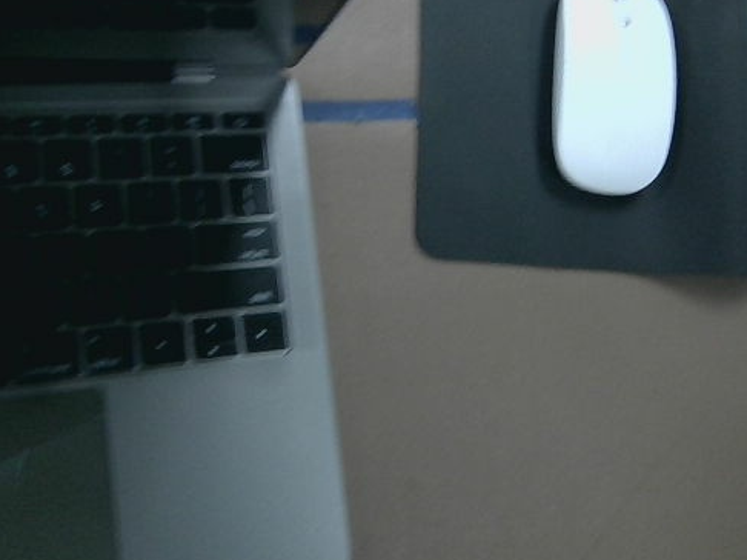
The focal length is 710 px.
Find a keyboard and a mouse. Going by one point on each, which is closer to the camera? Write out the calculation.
Keyboard: at (100, 245), depth ≈ 27.7 cm
Mouse: at (617, 45), depth ≈ 33.4 cm
Depths: 27.7 < 33.4
Answer: keyboard
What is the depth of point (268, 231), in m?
0.295
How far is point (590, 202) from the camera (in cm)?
34.3
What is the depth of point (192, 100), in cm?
29.5
